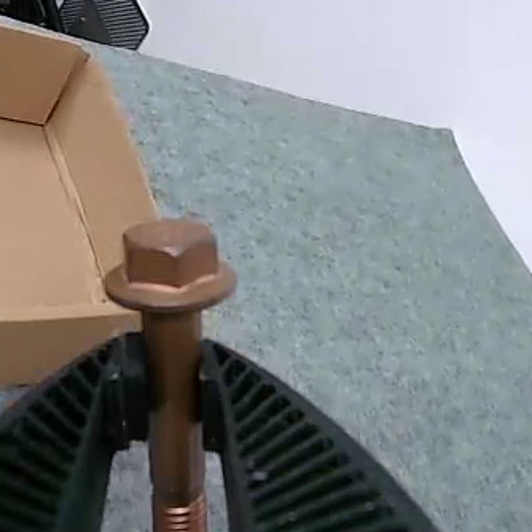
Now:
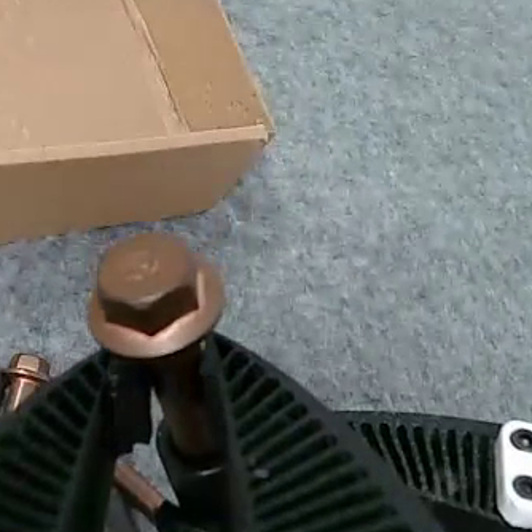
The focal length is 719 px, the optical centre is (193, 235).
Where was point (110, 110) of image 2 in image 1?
[38, 272]
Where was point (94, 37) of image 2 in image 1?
[29, 203]
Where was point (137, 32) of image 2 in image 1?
[70, 201]
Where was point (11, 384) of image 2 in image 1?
out of view
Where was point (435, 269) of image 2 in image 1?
hidden
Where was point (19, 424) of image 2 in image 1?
on the gripper
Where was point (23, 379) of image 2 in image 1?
out of view
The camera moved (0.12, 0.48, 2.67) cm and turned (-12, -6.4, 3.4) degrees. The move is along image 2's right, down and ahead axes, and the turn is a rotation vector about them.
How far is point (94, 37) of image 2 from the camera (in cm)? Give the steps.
Same point in image 1: (29, 203)
Lens distortion: small
Without the rotation = (29, 203) rotated by (12, 6.4, -3.4) degrees = (102, 58)
Parallax in y = 58 − 37 = 21 px
Pixels from centre = 58 − 235 = -177 px
Depth = (focal length × move down − pixels from centre × move ahead) / parallax = (719 × 0.48 − (-177) × 2.67) / 21 = (345.12 − (-472.59)) / 21 = 817.71 / 21 = 38.9 cm
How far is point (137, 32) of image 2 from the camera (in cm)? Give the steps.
Same point in image 1: (70, 201)
Lens distortion: small
Without the rotation = (70, 201) rotated by (12, 6.4, -3.4) degrees = (143, 53)
Parallax in y = 53 − 32 = 21 px
Pixels from centre = 53 − 235 = -182 px
Depth = (focal length × move down − pixels from centre × move ahead) / parallax = (719 × 0.48 − (-182) × 2.67) / 21 = (345.12 − (-485.94)) / 21 = 831.06 / 21 = 39.6 cm
